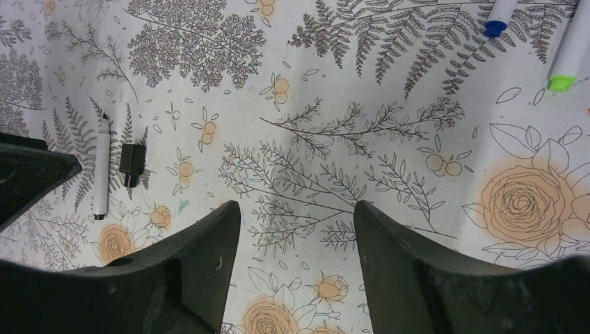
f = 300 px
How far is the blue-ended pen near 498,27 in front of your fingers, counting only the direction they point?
Estimated 0.070 meters.
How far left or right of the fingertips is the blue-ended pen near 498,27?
Best guess: 0.102 meters right.
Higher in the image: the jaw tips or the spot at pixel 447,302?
The jaw tips are higher in the image.
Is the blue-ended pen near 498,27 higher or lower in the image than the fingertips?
The blue-ended pen near 498,27 is higher in the image.
